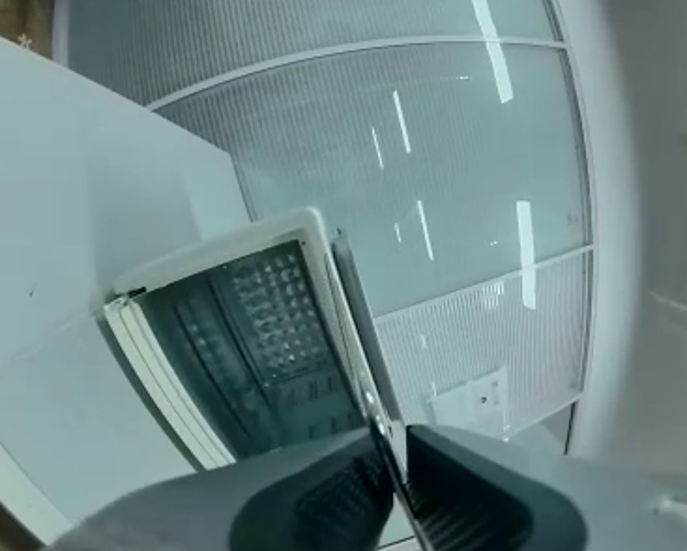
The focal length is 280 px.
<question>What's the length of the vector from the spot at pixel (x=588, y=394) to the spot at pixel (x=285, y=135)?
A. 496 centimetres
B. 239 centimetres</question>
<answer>B. 239 centimetres</answer>
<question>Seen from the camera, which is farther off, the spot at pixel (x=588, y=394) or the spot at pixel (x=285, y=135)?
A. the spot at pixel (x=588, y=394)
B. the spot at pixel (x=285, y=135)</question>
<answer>A. the spot at pixel (x=588, y=394)</answer>
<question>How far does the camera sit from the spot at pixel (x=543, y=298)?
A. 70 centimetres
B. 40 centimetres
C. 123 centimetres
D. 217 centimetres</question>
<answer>C. 123 centimetres</answer>
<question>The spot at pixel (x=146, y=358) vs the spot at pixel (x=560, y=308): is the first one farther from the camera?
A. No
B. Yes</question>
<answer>A. No</answer>
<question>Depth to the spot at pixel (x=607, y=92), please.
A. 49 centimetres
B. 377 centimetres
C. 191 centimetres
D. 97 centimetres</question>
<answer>D. 97 centimetres</answer>
